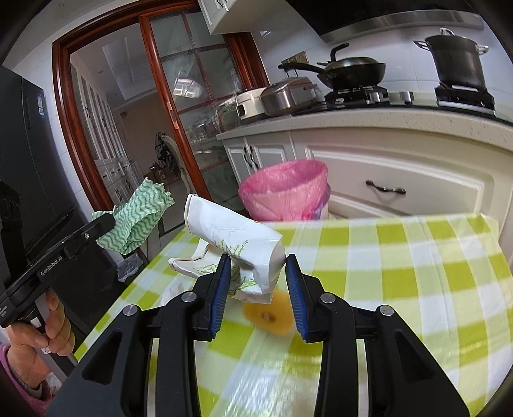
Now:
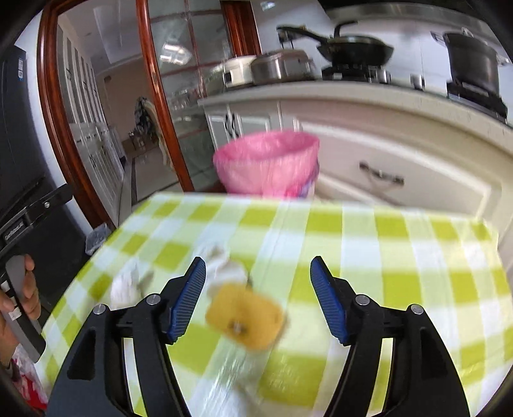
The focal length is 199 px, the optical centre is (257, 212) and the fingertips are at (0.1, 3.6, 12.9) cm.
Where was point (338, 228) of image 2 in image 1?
[346, 239]
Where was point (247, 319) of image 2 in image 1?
[274, 309]
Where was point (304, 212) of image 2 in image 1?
[317, 229]
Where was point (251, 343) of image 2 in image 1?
[276, 328]
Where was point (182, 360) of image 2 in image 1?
[222, 351]
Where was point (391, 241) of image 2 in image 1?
[391, 244]
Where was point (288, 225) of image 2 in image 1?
[304, 242]
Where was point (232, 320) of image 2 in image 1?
[263, 312]
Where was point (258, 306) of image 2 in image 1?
[282, 299]
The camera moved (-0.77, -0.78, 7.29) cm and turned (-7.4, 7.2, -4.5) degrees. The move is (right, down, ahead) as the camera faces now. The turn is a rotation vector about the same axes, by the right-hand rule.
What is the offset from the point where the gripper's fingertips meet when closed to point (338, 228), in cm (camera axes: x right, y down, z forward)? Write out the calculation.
Same point in image 1: (346, 239)
Lens distortion: too large to triangulate
Depth ≈ 28.4 cm
Right of the camera ≈ 12.3 cm
Down from the camera ≈ 2.5 cm
From the fingertips = (right, down, depth) - fingertips = (12.3, 2.5, 28.4) - (0.1, 3.6, 12.9) = (12.2, -1.1, 15.5) cm
Is that point where the fingertips would close? no
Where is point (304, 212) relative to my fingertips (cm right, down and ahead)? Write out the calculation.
Same point in image 1: (317, 229)
Lens distortion: too large to triangulate
Depth ≈ 32.9 cm
Right of the camera = (x - centre x) × depth / focal length = (304 - 257) × 32.9 / 199 = 7.8 cm
Down from the camera = (y - centre y) × depth / focal length = (212 - 212) × 32.9 / 199 = 0.0 cm
From the fingertips = (right, down, depth) - fingertips = (7.8, 0.0, 32.9) - (0.1, 3.6, 12.9) = (7.7, -3.6, 20.0) cm
Is that point where the fingertips would close? no
